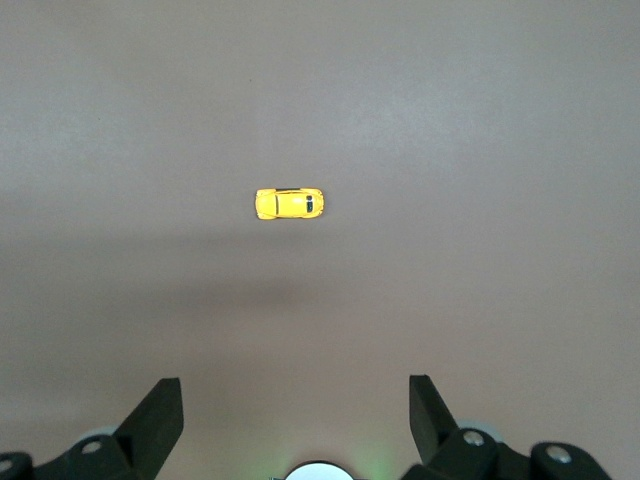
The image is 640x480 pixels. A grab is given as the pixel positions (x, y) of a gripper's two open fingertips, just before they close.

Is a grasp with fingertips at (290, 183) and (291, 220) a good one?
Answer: Yes

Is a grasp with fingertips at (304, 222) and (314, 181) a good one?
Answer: Yes

